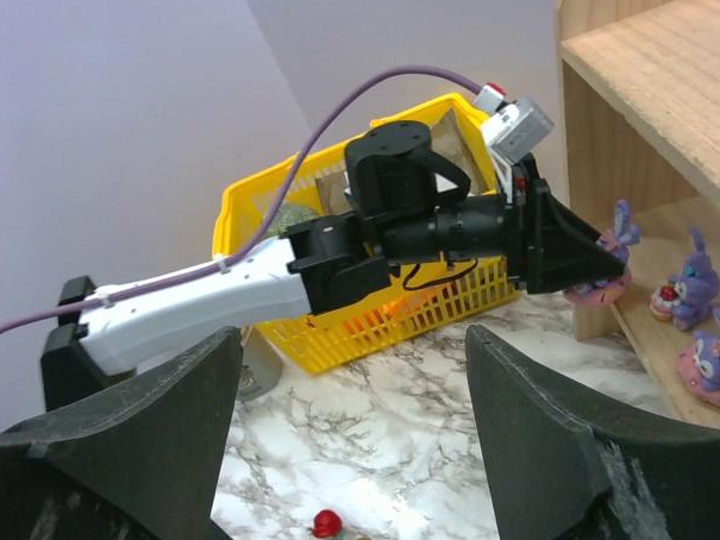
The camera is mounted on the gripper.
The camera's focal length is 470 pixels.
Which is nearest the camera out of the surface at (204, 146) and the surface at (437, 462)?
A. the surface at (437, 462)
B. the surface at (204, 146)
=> A
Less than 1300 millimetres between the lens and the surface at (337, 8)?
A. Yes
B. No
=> A
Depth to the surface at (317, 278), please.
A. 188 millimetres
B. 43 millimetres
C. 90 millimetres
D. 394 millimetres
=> D
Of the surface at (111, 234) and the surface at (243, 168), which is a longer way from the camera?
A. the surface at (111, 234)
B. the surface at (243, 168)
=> B
